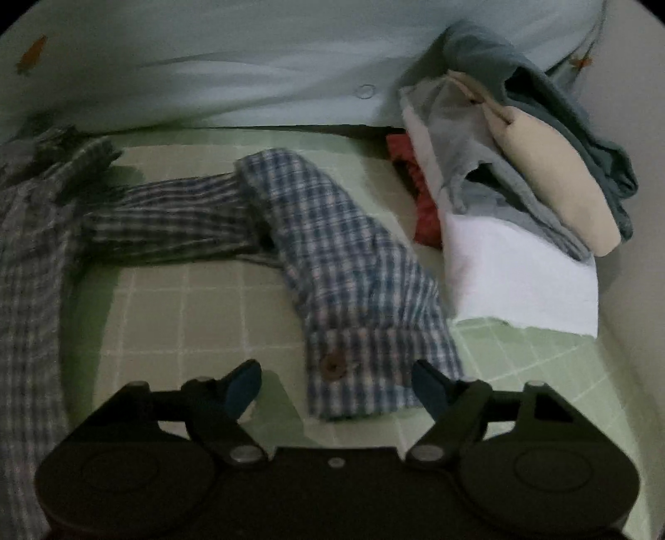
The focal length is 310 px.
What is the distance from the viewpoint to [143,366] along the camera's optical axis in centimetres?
13.8

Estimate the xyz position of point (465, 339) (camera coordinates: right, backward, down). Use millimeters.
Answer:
(93, -213, 37)

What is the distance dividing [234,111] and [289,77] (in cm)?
8.1

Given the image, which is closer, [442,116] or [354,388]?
[354,388]

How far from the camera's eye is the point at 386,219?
0.958 feet

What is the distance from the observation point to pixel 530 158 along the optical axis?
0.174m

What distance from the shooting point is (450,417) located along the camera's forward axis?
0.070 m

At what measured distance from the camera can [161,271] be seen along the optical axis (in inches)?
7.16

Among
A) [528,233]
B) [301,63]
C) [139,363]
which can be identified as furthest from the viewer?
[301,63]

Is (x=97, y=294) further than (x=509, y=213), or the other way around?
(x=509, y=213)

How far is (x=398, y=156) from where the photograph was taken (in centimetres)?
33.4

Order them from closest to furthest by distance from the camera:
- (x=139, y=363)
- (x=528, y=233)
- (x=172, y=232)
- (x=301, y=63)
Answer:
(x=139, y=363) → (x=172, y=232) → (x=528, y=233) → (x=301, y=63)

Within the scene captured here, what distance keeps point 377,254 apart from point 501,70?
0.545 ft

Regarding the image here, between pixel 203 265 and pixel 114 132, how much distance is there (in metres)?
0.297

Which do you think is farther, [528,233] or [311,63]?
[311,63]

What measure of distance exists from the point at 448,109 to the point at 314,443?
0.920ft

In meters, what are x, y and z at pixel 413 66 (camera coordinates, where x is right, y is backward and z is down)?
(0.095, -0.314, -0.287)

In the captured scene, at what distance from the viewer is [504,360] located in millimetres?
208

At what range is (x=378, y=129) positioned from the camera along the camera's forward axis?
406 millimetres

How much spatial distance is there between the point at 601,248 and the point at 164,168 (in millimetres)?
442

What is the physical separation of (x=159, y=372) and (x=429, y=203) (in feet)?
0.863

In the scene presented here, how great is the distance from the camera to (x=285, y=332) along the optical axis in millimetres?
180

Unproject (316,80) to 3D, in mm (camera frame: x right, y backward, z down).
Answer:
(-27, -317, -258)
